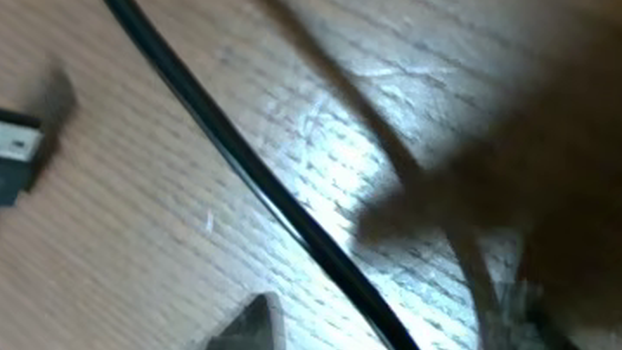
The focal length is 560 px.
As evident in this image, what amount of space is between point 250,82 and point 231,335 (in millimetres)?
50

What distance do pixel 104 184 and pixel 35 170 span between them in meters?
0.023

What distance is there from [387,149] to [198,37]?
4.4 cm

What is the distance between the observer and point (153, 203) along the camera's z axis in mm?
133

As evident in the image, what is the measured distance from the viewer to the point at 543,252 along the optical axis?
0.304 feet

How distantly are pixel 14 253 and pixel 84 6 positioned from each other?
3.06 inches

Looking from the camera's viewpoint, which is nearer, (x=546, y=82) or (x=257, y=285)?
(x=546, y=82)

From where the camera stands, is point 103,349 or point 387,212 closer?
point 387,212

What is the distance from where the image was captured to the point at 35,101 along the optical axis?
0.459 ft

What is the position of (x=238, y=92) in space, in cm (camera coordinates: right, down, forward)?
(-1.4, -1.6, 11.1)

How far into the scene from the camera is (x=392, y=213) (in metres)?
0.104

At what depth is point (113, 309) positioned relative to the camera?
0.152 metres

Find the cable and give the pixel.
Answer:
(257, 191)

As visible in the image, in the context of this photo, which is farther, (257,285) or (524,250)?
(257,285)

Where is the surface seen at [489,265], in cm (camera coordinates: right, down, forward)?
(3.2, 1.6, 9.8)

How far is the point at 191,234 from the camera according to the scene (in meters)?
0.130

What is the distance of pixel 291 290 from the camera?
0.399 ft

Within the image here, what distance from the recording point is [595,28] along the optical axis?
0.078 meters
